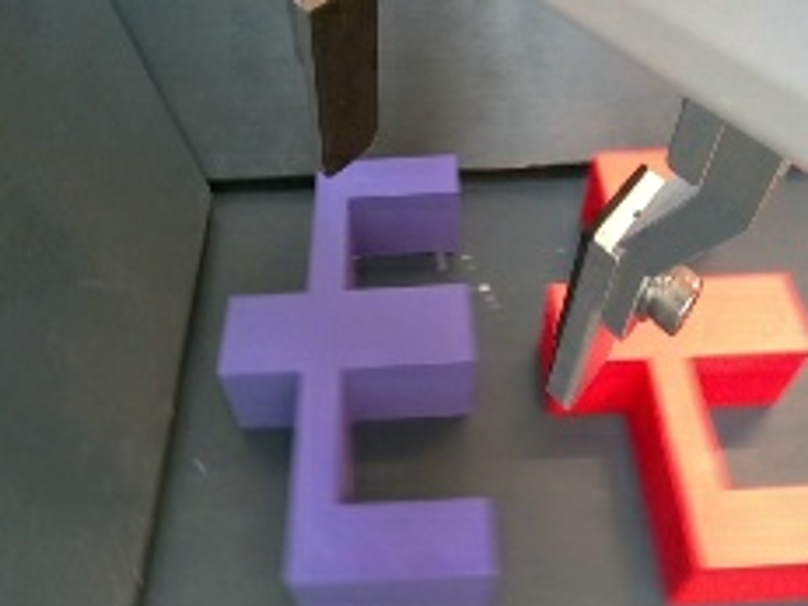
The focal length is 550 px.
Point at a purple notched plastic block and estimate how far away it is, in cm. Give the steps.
Pixel: (323, 362)
Endpoints: (232, 407), (475, 381)
Apparent size = √((475 − 232)² + (407 − 381)²) = 244 px
True size ≈ 10.1 cm
Depth = focal length × true size / apparent size = 550 × 10.1 / 244 = 22.8 cm
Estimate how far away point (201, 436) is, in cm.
23.4
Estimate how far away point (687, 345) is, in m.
0.215
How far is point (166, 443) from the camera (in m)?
0.225
